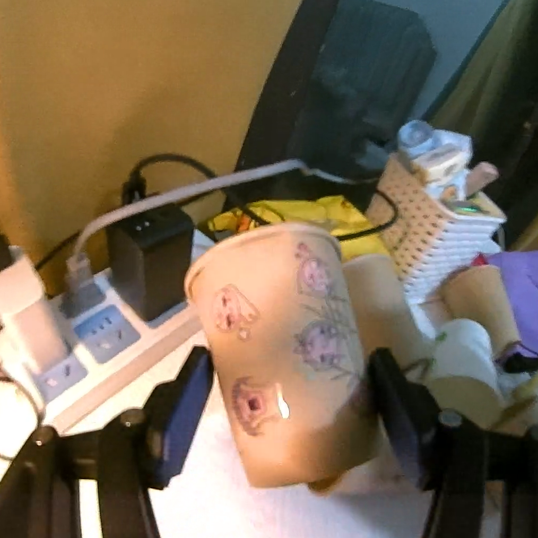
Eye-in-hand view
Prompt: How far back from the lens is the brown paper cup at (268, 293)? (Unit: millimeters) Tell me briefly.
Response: The depth of the brown paper cup at (268, 293) is 105 mm.

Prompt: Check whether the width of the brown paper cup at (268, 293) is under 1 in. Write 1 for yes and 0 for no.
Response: 0

